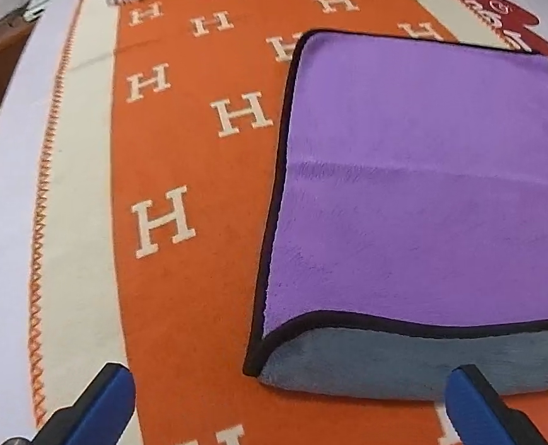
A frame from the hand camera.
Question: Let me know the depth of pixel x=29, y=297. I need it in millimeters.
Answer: roughly 252 mm

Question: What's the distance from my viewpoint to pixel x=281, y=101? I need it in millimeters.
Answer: roughly 327 mm

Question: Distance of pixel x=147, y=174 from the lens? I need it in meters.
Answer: roughly 0.299 m

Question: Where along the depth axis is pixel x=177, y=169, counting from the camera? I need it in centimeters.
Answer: roughly 29.8 cm

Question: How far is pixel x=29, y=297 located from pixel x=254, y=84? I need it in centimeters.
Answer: roughly 26.5 cm

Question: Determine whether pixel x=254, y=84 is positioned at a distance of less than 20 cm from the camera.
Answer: no

